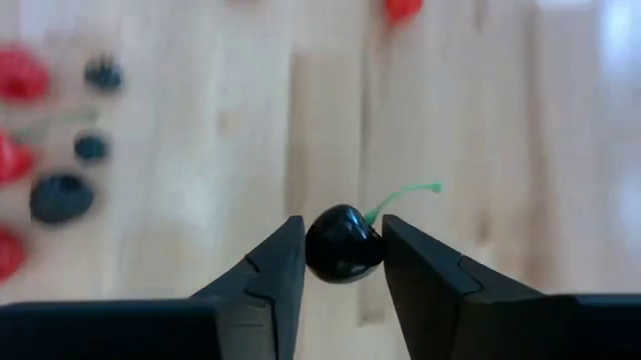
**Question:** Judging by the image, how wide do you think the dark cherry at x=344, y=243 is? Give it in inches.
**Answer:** 0.9 inches

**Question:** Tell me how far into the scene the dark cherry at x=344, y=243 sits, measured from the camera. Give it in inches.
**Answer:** 3.9 inches

